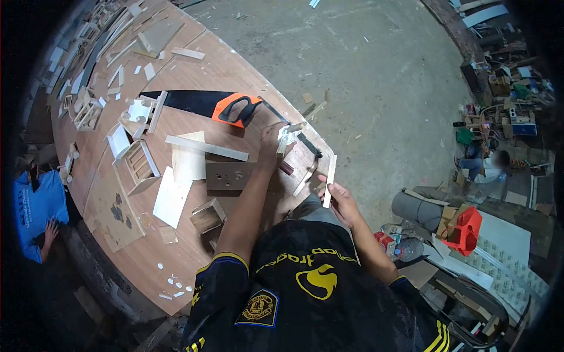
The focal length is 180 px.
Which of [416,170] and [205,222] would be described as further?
[416,170]

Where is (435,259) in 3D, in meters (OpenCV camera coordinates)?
(1.751, 0.942, 1.529)

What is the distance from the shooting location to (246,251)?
0.357m

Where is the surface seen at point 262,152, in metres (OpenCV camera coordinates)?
(-0.085, -0.086, 0.512)

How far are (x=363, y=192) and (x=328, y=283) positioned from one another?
1456 mm

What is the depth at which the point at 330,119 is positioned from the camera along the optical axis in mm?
1442

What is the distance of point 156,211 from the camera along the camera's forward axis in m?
0.568

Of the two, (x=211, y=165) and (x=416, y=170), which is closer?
(x=211, y=165)

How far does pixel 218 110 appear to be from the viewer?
548 millimetres

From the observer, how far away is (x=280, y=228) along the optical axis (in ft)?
1.804

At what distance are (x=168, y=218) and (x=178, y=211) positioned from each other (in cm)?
6.3

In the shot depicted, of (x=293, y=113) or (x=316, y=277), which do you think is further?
(x=293, y=113)

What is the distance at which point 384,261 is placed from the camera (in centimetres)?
39.2

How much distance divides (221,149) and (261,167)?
0.190 meters

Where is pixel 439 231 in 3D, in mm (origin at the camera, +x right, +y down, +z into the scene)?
(1146, 387, 1012)

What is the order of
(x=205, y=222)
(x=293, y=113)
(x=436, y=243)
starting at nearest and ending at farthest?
(x=205, y=222)
(x=293, y=113)
(x=436, y=243)

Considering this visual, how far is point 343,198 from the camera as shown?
464mm

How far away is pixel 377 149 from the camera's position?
1.568 m

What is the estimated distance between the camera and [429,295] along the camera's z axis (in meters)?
1.576

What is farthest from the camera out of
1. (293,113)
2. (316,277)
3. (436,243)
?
(436,243)

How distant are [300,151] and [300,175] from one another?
8.7 cm

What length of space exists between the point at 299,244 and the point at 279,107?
45.5 centimetres

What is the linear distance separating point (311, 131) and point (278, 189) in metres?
0.241
